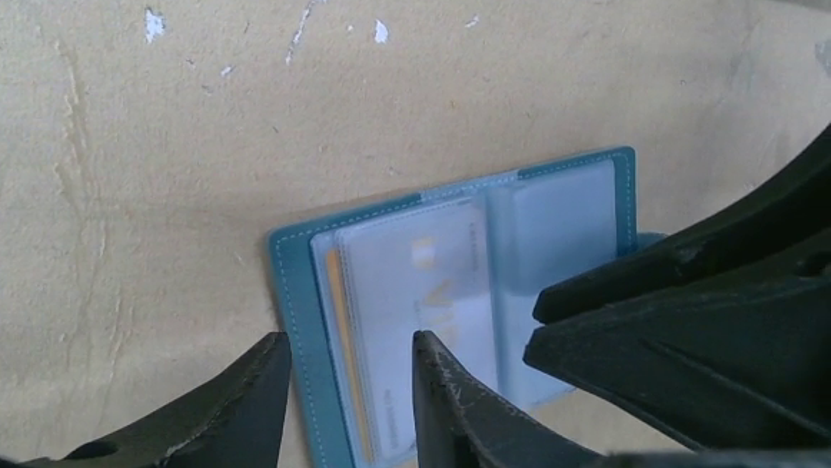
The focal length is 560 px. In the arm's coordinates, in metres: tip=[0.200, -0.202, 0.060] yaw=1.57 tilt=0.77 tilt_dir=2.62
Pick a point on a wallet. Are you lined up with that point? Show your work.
Wallet: at (454, 259)
Spot straight below the gripper: (300, 303)
Gap right in the picture ≈ 0.057 m
Gap up in the picture ≈ 0.011 m
Picture right, in the arm's axes = (cos(yaw), sin(yaw)) = (cos(1.57), sin(1.57)) = (0.001, 1.000)
Picture up, in the arm's axes = (-sin(yaw), cos(yaw)) = (-1.000, 0.001)
Move = gap right * picture right + gap up * picture up = 0.057 * (0.001, 1.000) + 0.011 * (-1.000, 0.001) = (-0.011, 0.057) m
New position = tip + move = (0.200, -0.202) + (-0.011, 0.057) = (0.189, -0.145) m
Length of the move = sqrt((-0.011)^2 + 0.057^2) = 0.058 m
Lined up (within 0.02 m)? 0.058 >= 0.02, so no
